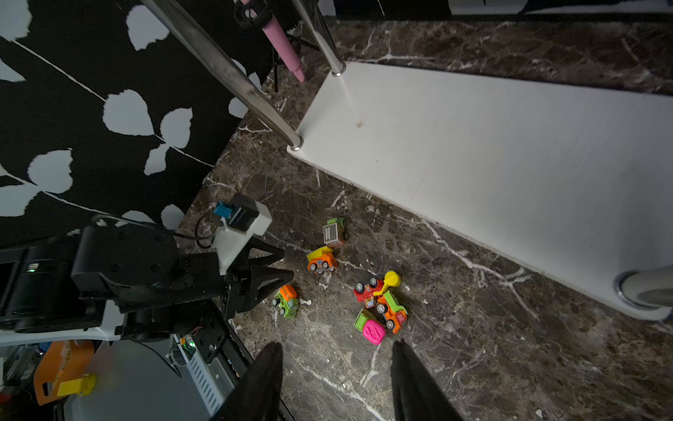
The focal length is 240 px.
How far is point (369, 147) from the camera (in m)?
0.377
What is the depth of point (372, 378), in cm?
33.9
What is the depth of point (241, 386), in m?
0.069
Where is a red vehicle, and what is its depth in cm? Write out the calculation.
Pixel: (363, 291)
Edges: (361, 301), (373, 278)
Span in the image = sqrt((373 - 361)**2 + (301 - 278)**2) = 26 px
Actual span ~ 3.7 cm
Distance from the camera = focal length * actual span / span in the image = 240 * 3.7 / 26 = 34.2 cm
